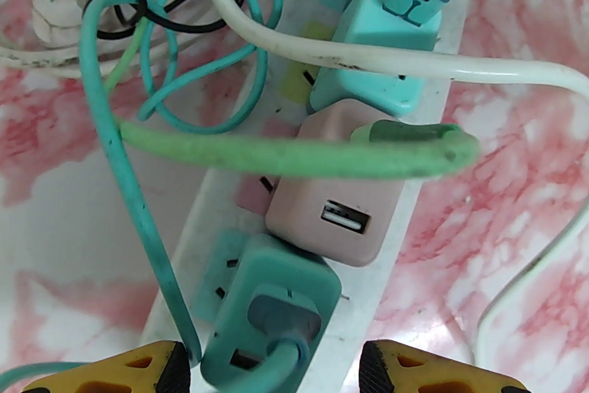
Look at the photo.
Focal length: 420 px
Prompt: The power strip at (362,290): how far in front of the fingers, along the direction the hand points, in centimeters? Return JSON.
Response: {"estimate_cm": 4.4}

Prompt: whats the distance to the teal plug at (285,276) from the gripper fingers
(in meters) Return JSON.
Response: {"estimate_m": 0.019}

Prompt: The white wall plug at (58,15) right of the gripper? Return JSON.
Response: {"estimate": false}

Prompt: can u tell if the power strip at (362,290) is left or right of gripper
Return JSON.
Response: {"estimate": "right"}

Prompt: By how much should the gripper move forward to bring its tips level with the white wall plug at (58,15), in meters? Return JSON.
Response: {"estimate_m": 0.097}

